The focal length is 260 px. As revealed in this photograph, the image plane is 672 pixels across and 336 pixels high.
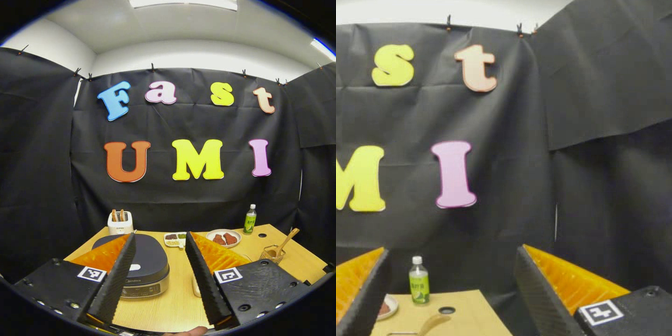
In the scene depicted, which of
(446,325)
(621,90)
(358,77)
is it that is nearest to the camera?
(446,325)

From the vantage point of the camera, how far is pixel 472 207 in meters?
1.059

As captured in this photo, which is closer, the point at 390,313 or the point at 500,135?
the point at 390,313

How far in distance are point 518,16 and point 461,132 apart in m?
1.009

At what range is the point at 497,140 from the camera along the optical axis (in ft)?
3.680

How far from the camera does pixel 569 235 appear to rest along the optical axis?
1.036 meters

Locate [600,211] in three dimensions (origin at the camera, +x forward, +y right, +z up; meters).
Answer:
(0.898, 0.376, -0.189)

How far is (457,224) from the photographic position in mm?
1027

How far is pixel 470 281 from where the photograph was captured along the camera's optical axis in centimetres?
101.8

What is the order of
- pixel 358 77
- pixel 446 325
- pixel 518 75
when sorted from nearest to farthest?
1. pixel 446 325
2. pixel 358 77
3. pixel 518 75

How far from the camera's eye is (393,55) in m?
1.004

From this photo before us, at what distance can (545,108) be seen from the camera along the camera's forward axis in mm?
1196

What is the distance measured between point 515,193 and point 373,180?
61.2 cm

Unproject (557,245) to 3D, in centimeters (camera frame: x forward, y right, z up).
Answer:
(109.4, 25.9, -39.9)

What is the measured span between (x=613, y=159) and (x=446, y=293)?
0.816 meters

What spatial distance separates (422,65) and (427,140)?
43.3cm

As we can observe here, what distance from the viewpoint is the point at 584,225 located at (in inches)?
37.95

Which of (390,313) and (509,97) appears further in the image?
(509,97)

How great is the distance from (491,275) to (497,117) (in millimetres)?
810

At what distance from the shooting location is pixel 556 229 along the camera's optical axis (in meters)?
1.107

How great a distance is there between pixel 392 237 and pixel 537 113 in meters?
0.914

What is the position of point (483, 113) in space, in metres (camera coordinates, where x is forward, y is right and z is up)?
(1.105, -0.087, 0.279)

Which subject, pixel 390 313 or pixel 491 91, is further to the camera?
pixel 491 91
